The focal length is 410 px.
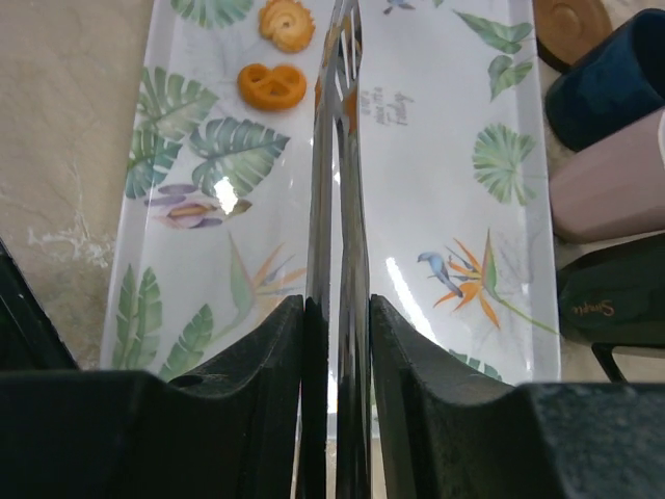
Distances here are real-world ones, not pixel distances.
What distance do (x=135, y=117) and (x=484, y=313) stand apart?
0.270m

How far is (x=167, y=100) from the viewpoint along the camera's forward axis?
26.5 cm

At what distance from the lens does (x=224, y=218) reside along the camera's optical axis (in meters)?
0.261

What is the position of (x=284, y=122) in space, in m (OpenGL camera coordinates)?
(-0.039, 0.093, -0.284)

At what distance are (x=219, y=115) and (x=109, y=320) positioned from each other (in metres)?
0.146

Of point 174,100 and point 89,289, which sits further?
point 174,100

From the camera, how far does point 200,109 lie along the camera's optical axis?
0.884ft

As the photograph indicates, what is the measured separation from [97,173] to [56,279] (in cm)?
6.8

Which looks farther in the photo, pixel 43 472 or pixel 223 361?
pixel 223 361

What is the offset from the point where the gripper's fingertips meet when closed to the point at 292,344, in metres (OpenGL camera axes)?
(-0.011, -0.005, 0.043)

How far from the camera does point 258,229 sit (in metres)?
0.266

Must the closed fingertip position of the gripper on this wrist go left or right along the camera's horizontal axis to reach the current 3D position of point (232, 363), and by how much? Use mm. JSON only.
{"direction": "left", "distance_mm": 21}

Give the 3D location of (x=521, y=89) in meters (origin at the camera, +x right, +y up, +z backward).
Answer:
(0.159, 0.146, -0.358)

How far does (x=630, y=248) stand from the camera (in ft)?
0.877

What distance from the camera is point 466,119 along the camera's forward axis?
1.098ft

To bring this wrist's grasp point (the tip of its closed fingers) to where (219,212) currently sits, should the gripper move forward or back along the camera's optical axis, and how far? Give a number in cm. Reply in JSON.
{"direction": "forward", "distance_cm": 11.1}

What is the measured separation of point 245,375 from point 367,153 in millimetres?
245

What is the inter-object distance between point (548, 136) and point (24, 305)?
414mm

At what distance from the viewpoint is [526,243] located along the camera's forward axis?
0.330 metres

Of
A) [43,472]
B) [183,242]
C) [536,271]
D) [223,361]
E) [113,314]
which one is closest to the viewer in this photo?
[43,472]

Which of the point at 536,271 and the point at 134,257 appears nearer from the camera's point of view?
the point at 134,257

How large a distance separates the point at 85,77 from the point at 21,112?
43 mm

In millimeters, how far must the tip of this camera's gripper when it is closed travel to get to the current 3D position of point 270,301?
119

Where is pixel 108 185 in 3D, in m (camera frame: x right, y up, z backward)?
(-0.143, 0.043, -0.249)

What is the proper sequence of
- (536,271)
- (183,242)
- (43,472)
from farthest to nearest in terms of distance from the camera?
(536,271) → (183,242) → (43,472)

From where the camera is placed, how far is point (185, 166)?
0.260 metres

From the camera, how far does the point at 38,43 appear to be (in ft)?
0.829
